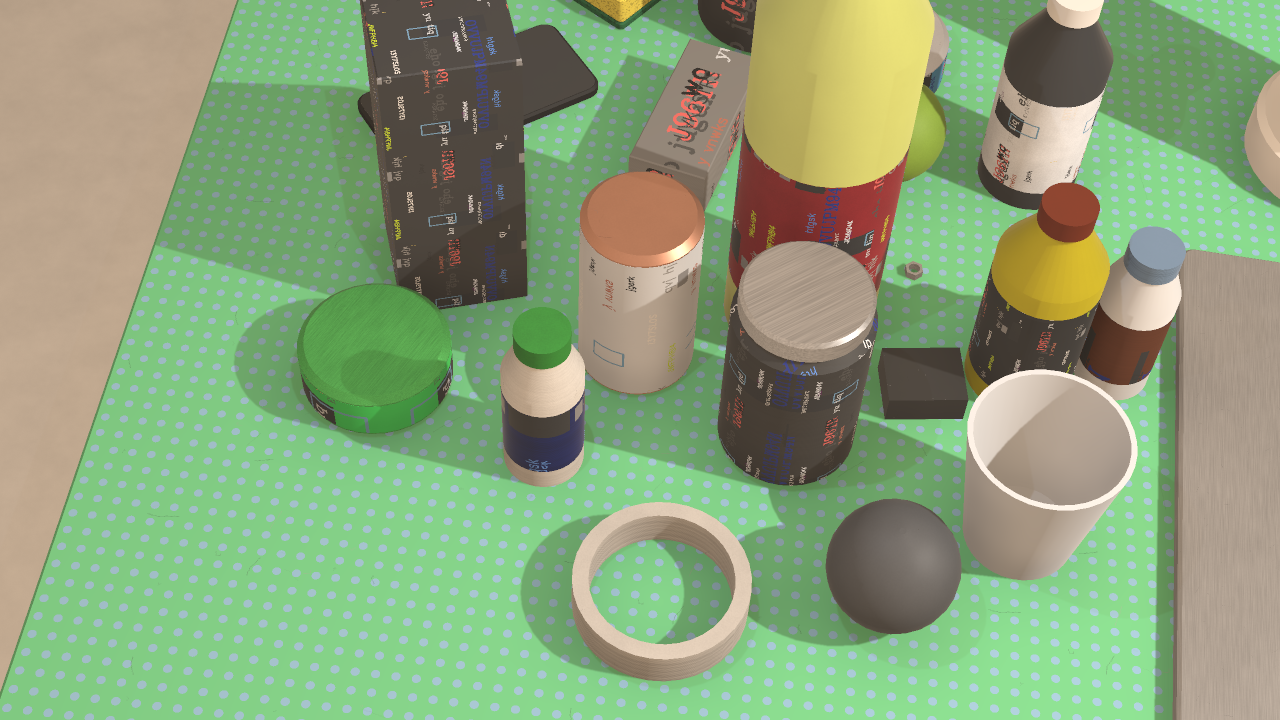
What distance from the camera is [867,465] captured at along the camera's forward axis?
1.07 m

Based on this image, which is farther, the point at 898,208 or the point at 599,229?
the point at 898,208

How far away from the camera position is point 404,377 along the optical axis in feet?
3.44

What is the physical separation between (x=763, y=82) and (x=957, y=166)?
285mm

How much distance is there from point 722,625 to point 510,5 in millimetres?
491

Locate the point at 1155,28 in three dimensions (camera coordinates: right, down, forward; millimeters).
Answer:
(343, -221, 1282)

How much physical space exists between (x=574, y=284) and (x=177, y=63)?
1.43 meters

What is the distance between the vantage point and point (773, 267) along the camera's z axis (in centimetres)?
98.3

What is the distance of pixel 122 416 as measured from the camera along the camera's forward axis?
1071mm

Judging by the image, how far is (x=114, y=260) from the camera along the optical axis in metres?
2.23

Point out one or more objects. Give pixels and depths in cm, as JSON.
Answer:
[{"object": "jar", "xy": [796, 362], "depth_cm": 96.8}, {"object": "bottle", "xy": [1040, 290], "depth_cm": 100.9}]

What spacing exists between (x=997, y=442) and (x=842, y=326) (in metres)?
0.13

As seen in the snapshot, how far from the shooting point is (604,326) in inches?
41.12

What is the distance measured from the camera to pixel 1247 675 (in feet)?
3.23

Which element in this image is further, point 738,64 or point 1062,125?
point 738,64

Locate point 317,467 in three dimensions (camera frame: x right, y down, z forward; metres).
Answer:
(-0.177, 0.059, 1.055)

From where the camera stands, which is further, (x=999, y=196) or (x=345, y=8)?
(x=345, y=8)

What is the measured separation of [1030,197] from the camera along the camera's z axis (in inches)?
46.22
